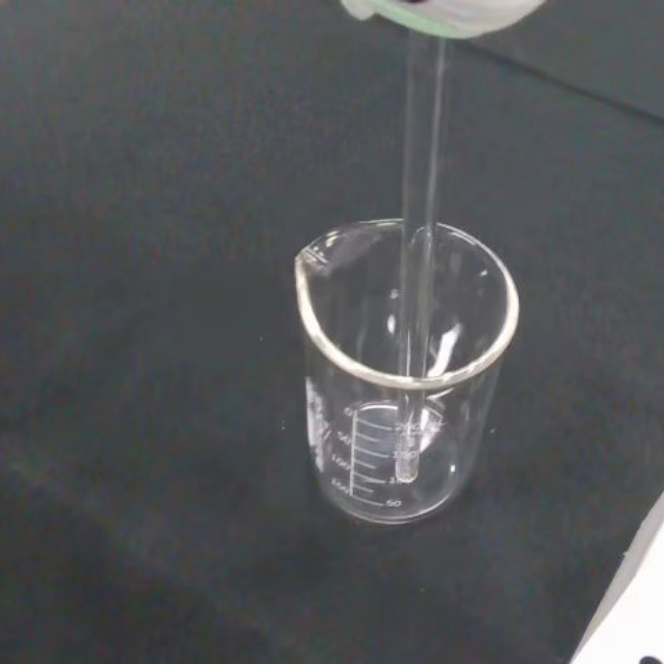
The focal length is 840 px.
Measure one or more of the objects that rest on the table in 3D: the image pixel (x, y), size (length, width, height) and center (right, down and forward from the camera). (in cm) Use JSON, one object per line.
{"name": "clear glass beaker", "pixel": [347, 280], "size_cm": [6.7, 6.6, 9.7], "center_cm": [2.3, 1.9, 29.5]}

